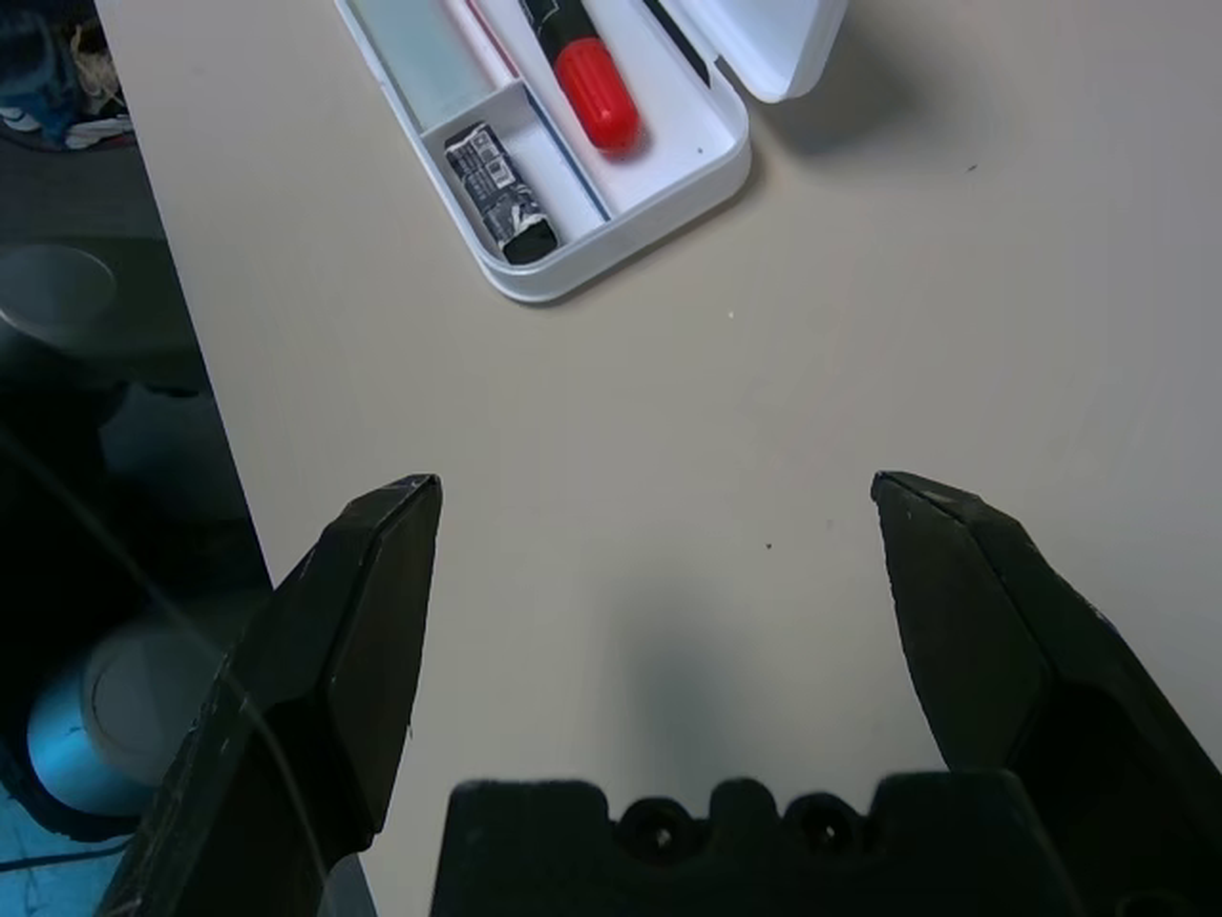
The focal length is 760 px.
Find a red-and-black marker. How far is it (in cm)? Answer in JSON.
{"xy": [583, 65], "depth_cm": 22.4}
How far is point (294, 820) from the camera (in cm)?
7.7
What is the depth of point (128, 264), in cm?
43.1
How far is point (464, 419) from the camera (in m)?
0.215
